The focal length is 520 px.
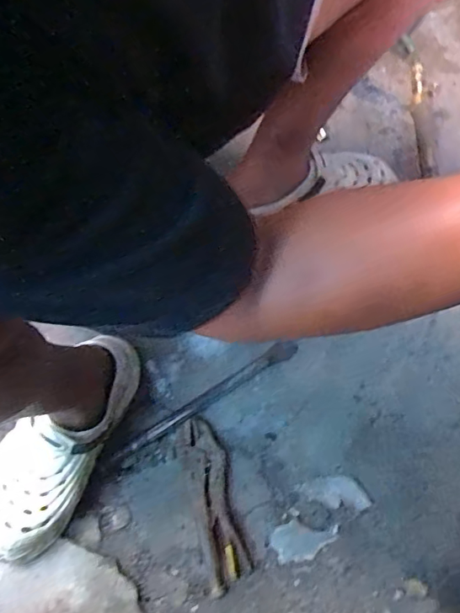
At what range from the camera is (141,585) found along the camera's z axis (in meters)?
0.631

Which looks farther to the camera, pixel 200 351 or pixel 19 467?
pixel 200 351

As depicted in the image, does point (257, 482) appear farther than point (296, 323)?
Yes

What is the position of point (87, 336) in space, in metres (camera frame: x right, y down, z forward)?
(-0.194, 0.041, 0.708)

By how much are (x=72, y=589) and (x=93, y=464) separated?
141 millimetres

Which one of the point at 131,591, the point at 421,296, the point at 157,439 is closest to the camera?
the point at 421,296

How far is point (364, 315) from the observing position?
0.316 metres

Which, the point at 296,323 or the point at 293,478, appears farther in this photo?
the point at 293,478

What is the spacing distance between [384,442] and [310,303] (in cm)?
44.7

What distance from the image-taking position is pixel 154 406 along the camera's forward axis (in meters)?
0.712

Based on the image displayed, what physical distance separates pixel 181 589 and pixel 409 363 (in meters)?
0.416

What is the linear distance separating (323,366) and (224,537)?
258mm

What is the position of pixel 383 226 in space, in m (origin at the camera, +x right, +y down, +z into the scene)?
(0.091, -0.047, 0.306)

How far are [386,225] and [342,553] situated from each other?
49.1 cm

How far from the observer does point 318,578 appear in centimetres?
63.6

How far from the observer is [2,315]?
248 millimetres

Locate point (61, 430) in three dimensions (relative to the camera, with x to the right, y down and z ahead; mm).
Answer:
(-197, 146, 614)

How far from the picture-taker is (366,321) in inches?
12.55

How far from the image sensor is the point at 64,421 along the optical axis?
63.7 cm

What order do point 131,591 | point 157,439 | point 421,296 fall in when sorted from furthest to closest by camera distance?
point 157,439
point 131,591
point 421,296

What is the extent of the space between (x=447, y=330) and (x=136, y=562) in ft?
1.708

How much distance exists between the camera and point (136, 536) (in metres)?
0.654

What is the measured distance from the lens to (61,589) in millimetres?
611
